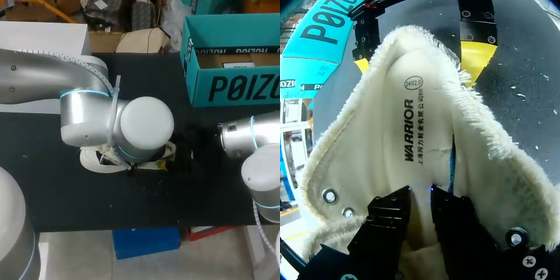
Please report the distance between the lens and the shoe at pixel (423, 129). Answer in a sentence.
The distance between the lens and the shoe at pixel (423, 129) is 9.2 cm.

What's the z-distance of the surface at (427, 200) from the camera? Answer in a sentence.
The distance between the lens and the surface at (427, 200) is 9.7 cm.

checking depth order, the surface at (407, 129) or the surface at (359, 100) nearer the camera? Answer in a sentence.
Comparing how far the surface at (407, 129) and the surface at (359, 100) are from the camera, the nearer is the surface at (359, 100).

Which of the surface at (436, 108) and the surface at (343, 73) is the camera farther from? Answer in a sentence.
Checking the surface at (436, 108) against the surface at (343, 73), the farther from the camera turns out to be the surface at (343, 73).

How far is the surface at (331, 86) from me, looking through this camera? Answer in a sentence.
The z-distance from the camera to the surface at (331, 86) is 19.6 cm.

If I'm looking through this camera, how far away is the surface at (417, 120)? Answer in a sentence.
The camera is separated from the surface at (417, 120) by 9.2 cm.

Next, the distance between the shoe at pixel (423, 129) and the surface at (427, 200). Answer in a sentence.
The 3D distance between the shoe at pixel (423, 129) and the surface at (427, 200) comes to 6.0 cm.

